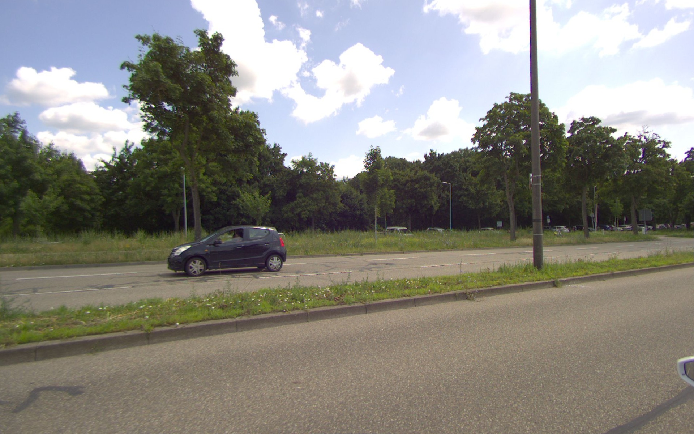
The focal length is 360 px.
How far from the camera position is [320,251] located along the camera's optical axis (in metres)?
18.9

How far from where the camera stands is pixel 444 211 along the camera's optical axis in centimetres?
5778

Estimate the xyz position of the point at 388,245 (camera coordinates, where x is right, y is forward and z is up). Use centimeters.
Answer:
(242, 2253, -154)

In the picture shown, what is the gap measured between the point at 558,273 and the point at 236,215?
1318 inches

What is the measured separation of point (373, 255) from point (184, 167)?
36.2 ft

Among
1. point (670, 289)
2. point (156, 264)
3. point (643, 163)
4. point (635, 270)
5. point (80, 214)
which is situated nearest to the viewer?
point (670, 289)

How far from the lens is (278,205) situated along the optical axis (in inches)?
1661

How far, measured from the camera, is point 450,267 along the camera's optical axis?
38.6 ft

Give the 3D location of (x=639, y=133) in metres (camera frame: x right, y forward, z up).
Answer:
(32.20, 39.50, 9.20)

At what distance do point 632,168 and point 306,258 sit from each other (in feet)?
141

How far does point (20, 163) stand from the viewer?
26.9m

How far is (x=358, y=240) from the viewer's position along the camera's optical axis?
2209 centimetres

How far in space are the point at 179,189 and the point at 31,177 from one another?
1020 centimetres

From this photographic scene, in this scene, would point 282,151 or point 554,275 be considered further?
point 282,151

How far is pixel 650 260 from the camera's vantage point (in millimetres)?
11457

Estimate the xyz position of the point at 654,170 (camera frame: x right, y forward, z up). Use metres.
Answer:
(33.25, 38.86, 5.12)

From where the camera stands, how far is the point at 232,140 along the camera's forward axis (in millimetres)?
16744

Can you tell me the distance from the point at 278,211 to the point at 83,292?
1336 inches

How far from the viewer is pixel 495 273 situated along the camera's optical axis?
8.39 metres

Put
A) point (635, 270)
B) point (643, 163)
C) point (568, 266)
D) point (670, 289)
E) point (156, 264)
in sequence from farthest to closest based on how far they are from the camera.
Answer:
point (643, 163), point (156, 264), point (635, 270), point (568, 266), point (670, 289)

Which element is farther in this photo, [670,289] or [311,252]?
[311,252]

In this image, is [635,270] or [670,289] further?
[635,270]

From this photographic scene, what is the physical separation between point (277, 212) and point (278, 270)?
30.6 meters
